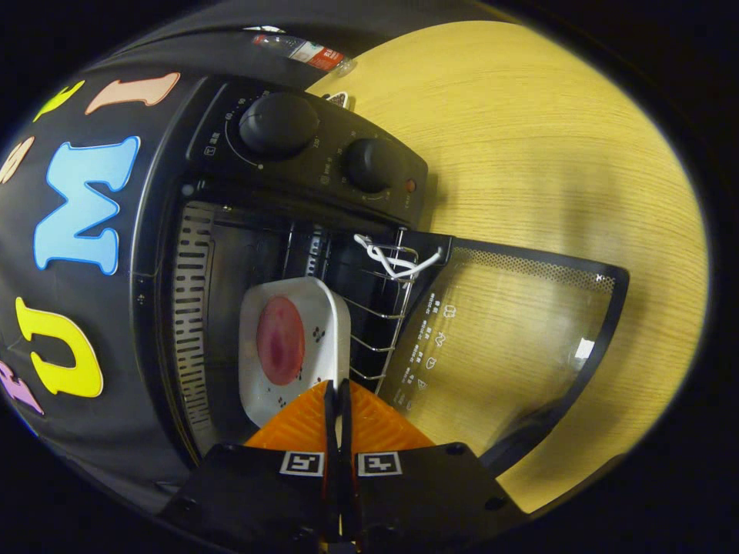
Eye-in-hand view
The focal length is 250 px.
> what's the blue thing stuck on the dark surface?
a letter m
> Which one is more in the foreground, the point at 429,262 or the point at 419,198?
The point at 429,262.
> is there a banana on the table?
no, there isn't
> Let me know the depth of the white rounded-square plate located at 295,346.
18.4 centimetres.
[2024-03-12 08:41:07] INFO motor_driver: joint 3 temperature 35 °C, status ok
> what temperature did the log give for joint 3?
35 °c
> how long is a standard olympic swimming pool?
an olympic swimming pool is 50 metres long.
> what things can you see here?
toaster oven, white dish with a pink oval item, foam letters, gripper, wooden table, clear bottle
